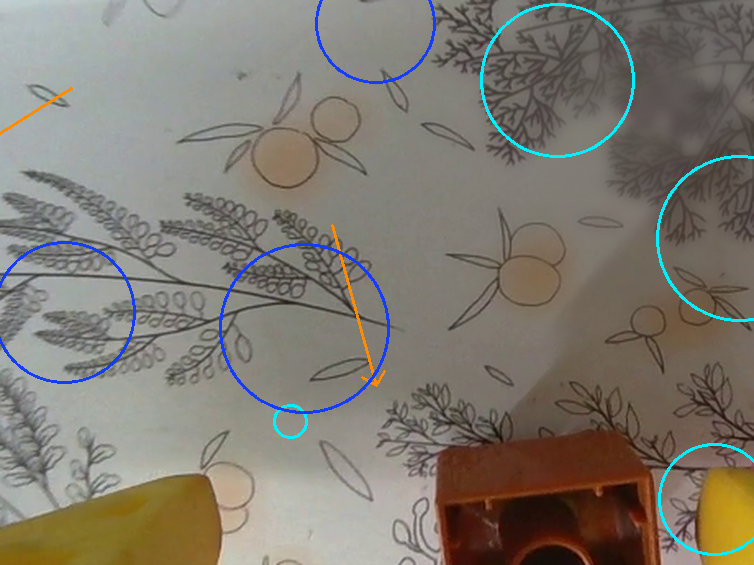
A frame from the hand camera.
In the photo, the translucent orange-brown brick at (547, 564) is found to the right of the gripper.
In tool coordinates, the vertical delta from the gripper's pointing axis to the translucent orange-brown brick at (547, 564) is 13 mm down.
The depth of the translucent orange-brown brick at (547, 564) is 99 mm.
